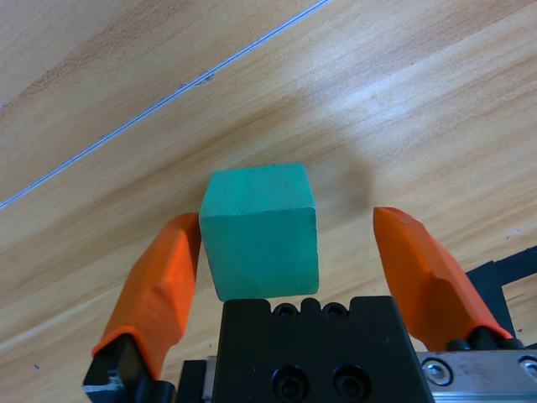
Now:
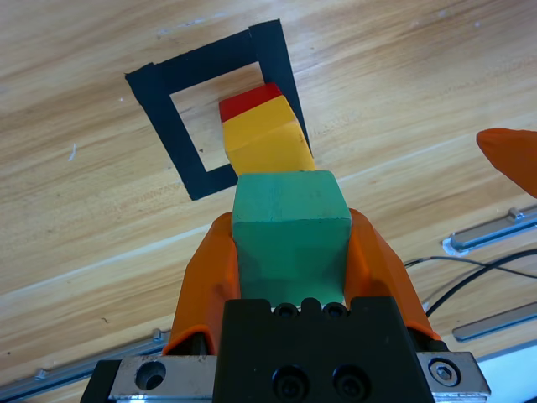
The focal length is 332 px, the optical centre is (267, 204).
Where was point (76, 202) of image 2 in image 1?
hidden
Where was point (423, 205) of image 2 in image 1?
out of view
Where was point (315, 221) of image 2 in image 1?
moved
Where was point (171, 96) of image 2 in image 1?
[502, 287]
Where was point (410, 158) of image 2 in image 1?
out of view
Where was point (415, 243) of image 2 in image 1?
out of view
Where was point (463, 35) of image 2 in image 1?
out of view
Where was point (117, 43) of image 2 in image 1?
[458, 250]
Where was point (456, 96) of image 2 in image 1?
out of view
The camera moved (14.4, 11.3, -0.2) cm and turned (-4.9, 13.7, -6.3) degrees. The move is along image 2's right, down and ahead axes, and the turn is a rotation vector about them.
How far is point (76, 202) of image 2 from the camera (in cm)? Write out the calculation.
In image 1: hidden, so can't triangulate
Estimated depth ≈ 24.9 cm
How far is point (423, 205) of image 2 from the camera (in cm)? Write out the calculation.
In image 1: out of view, so can't triangulate
Estimated depth ≈ 31.1 cm
